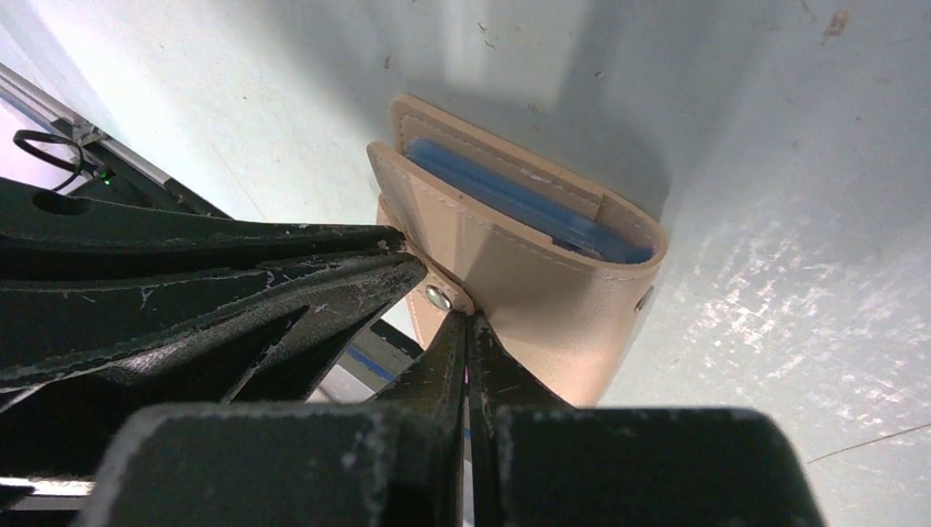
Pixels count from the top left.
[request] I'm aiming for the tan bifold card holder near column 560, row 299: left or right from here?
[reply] The tan bifold card holder near column 560, row 299? right.
